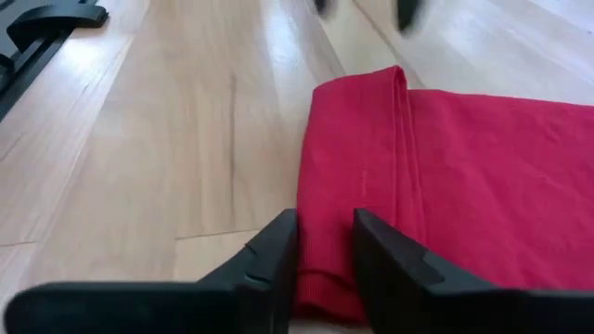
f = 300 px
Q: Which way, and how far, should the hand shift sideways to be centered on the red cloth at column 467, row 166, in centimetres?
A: right by 6.0
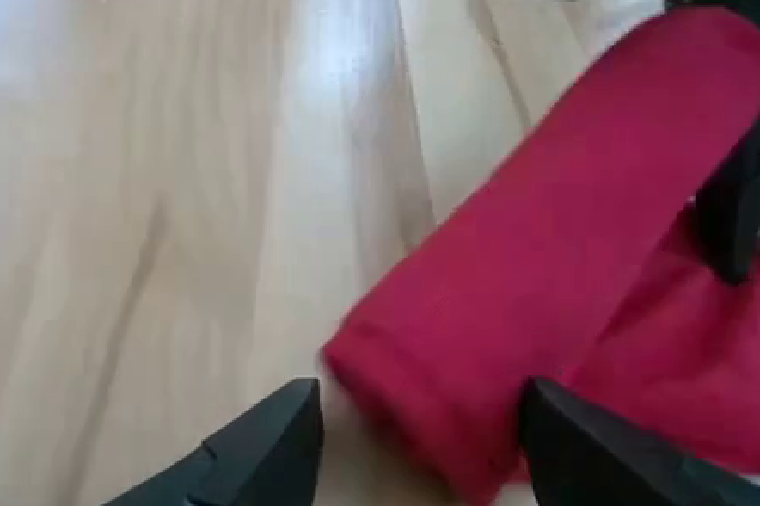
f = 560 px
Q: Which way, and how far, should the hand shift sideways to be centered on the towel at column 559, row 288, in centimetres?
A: right by 2.9
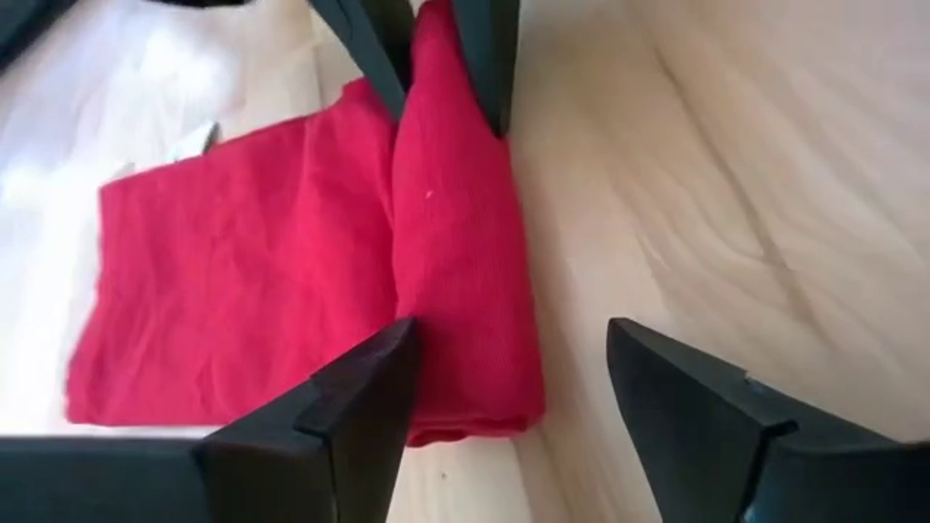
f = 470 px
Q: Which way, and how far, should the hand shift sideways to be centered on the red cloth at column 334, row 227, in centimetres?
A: left by 5.8
